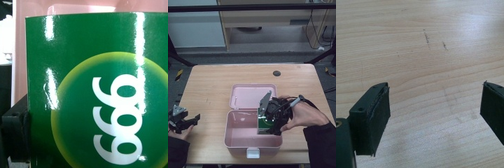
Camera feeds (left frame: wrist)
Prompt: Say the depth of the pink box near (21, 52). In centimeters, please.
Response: about 15.0 centimeters

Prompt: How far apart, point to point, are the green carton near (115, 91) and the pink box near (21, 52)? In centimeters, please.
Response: about 11.8 centimeters

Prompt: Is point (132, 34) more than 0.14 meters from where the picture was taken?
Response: no

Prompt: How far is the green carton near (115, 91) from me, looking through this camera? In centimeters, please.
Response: about 6.3 centimeters

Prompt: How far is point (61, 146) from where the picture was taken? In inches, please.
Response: about 2.7 inches

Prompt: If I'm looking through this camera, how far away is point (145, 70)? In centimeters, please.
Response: about 6.2 centimeters

